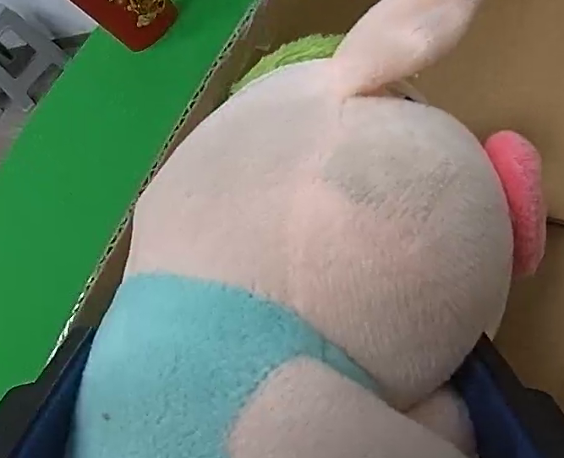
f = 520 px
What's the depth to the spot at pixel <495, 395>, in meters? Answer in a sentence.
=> The range from the camera to the spot at pixel <495, 395> is 0.087 meters.
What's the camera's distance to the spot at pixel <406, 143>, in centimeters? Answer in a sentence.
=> The depth of the spot at pixel <406, 143> is 10.0 centimeters.
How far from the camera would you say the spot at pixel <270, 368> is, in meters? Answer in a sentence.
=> The depth of the spot at pixel <270, 368> is 0.084 meters.
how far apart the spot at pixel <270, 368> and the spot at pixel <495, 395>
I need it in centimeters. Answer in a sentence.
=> A straight line from the spot at pixel <270, 368> to the spot at pixel <495, 395> would be 4.2 centimeters long.
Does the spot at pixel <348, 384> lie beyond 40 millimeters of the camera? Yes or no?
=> Yes.
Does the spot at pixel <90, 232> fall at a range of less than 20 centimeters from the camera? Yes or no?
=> No.
